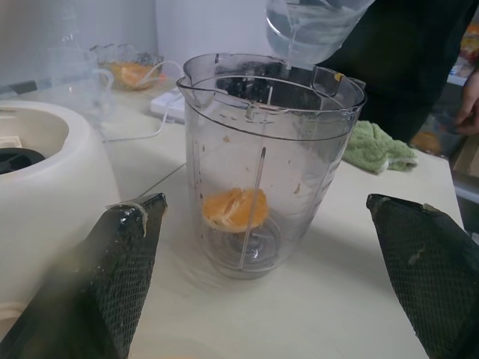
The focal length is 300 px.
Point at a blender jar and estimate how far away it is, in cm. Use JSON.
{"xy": [243, 207], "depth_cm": 20.7}
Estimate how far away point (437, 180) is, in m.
0.485
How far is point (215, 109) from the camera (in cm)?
17.0
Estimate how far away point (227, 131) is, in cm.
17.3
